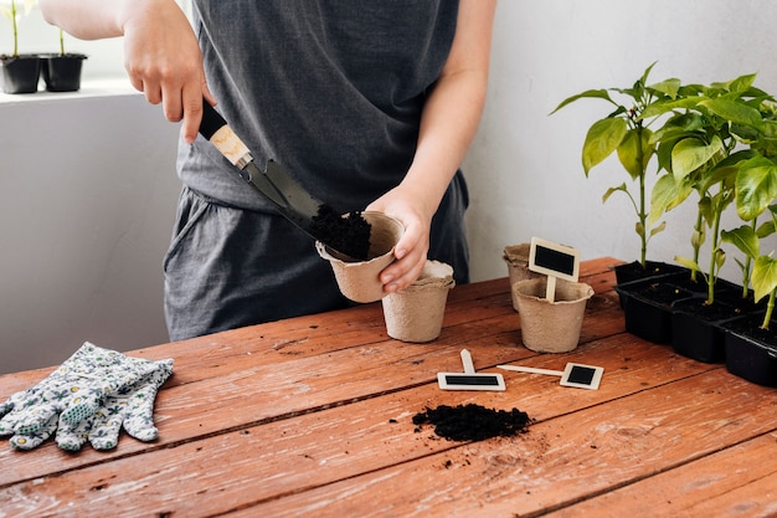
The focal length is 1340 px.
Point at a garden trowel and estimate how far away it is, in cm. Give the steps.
Pixel: (282, 188)
Endpoints: (202, 121), (364, 257)
Apparent span = sqrt((364 - 202)^2 + (257 - 121)^2) = 212 px
Actual span: about 21.0 cm
Depth = focal length * actual span / apparent span = 1340 * 21.0 / 212 = 132.7 cm
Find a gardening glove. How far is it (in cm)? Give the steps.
Pixel: (118, 415)
Endpoints: (17, 447), (171, 373)
Apparent span = sqrt((171 - 17)^2 + (447 - 373)^2) = 171 px
Actual span: about 15.8 cm
Depth = focal length * actual span / apparent span = 1340 * 15.8 / 171 = 123.8 cm
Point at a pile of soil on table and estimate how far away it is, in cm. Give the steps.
Pixel: (473, 422)
Endpoints: (413, 420), (530, 422)
Apparent span = sqrt((530 - 413)^2 + (422 - 420)^2) = 117 px
Actual span: about 10.8 cm
Depth = focal length * actual span / apparent span = 1340 * 10.8 / 117 = 123.7 cm
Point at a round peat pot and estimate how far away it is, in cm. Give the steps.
Pixel: (370, 268)
Endpoints: (344, 295), (392, 218)
Apparent span = sqrt((392 - 344)^2 + (295 - 218)^2) = 91 px
Actual span: about 9.0 cm
Depth = focal length * actual span / apparent span = 1340 * 9.0 / 91 = 132.5 cm
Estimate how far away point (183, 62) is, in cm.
126.4
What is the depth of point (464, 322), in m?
1.496
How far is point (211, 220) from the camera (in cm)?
151.8
